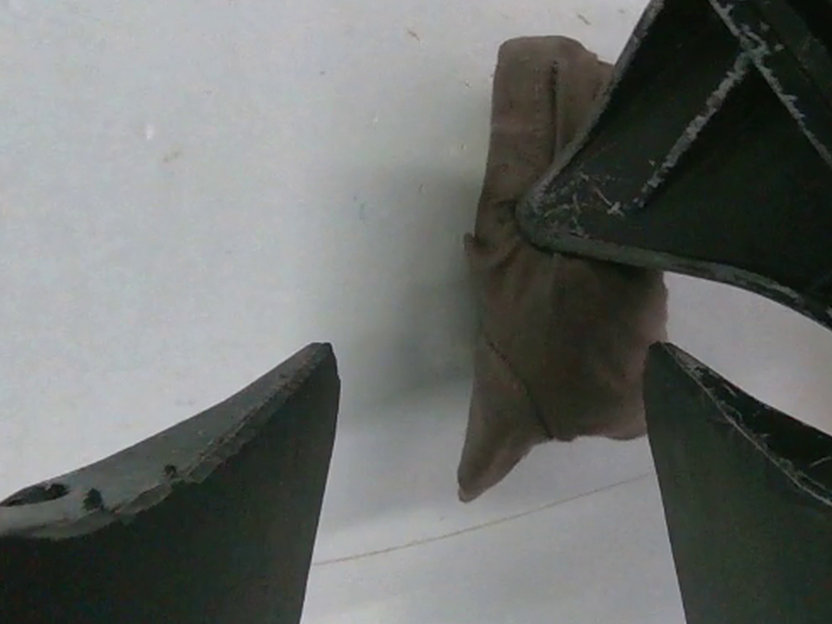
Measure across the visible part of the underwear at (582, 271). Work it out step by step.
Actual size ~ 4.9 cm
Edge pixels: (470, 267), (660, 274)
Apparent size = sqrt((660 - 470)**2 + (274 - 267)**2) = 190 px
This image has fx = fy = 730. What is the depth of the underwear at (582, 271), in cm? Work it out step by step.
Depth = focal length * actual size / apparent size = 730 * 4.9 / 190 = 18.8 cm
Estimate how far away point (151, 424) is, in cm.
15.6
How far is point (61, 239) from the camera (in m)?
0.14
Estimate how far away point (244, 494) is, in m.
0.09
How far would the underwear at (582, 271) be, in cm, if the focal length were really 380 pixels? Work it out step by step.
Depth = focal length * actual size / apparent size = 380 * 4.9 / 190 = 9.8 cm
